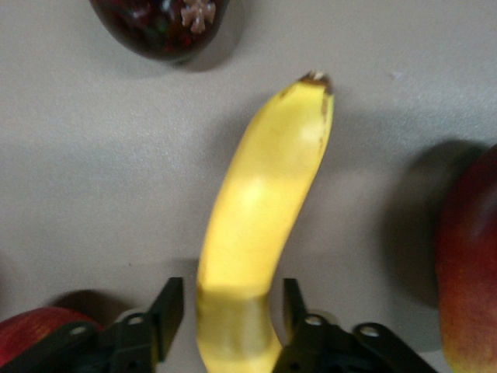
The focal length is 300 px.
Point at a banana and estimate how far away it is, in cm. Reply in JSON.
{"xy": [278, 155], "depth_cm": 12.8}
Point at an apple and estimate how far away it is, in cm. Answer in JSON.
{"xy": [467, 229], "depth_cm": 12.8}
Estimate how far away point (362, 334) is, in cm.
10.5
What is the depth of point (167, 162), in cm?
16.9
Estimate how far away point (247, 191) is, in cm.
13.2
